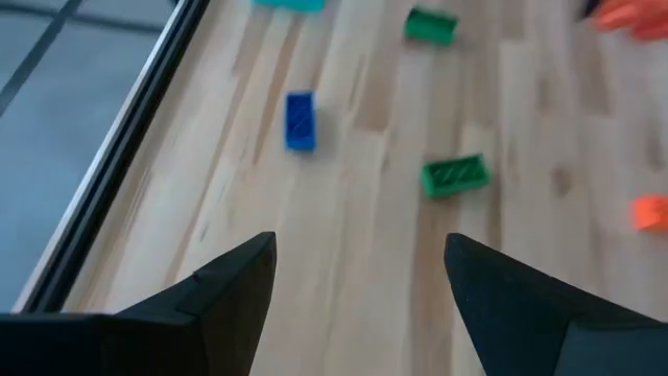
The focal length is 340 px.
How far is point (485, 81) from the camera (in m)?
0.424
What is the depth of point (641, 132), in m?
0.393
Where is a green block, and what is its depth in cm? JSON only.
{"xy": [457, 175], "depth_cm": 34.9}
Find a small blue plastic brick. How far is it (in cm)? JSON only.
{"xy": [300, 113], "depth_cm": 37.8}
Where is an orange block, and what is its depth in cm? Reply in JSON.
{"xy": [650, 205], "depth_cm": 33.7}
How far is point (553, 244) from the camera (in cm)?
34.1
